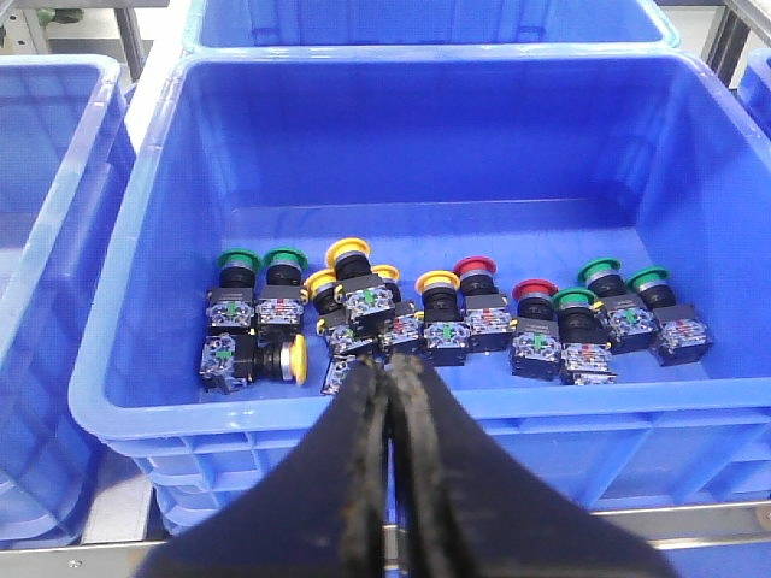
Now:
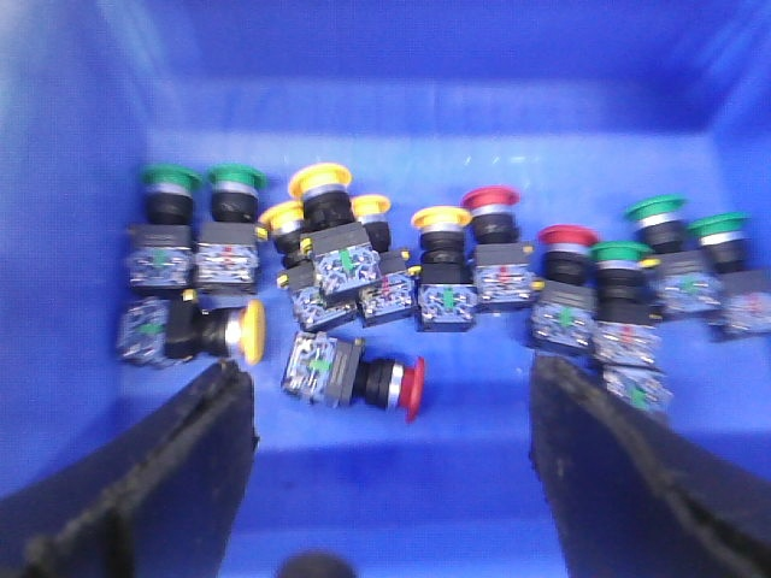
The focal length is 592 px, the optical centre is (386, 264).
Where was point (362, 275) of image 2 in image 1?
[380, 306]
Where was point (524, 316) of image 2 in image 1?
[507, 352]
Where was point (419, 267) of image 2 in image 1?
[423, 312]
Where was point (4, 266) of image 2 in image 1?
[152, 263]
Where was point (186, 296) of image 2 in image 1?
[250, 332]
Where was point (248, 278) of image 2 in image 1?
[295, 322]
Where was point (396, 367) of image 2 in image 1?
hidden
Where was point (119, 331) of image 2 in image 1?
[202, 356]
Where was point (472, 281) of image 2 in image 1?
[464, 320]
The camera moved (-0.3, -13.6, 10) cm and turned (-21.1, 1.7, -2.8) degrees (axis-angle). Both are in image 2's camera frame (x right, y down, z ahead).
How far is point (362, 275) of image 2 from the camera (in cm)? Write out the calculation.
Same point in image 1: (380, 306)
Lens distortion: small
With the camera's turn undone = (380, 306) rotated by (21.1, -1.7, 2.8) degrees = (365, 82)
Shift in y = 82 - 275 = -193 px
Pixels from centre = 82 - 264 = -182 px
Depth = (focal length · move down - pixels from centre · move ahead) / shift = (592 · (-13.6) - (-182) · 10) / (-193) = (-8051.2 - (-1820)) / (-193) = -6231.2 / (-193) = 32.3 cm
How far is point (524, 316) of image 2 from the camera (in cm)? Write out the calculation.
Same point in image 1: (507, 352)
Lens distortion: small
With the camera's turn undone = (507, 352) rotated by (21.1, -1.7, 2.8) degrees = (491, 137)
Shift in y = 137 - 316 = -179 px
Pixels from centre = 137 - 264 = -127 px
Depth = (focal length · move down - pixels from centre · move ahead) / shift = (592 · (-13.6) - (-127) · 10) / (-179) = (-8051.2 - (-1270)) / (-179) = -6781.2 / (-179) = 37.9 cm
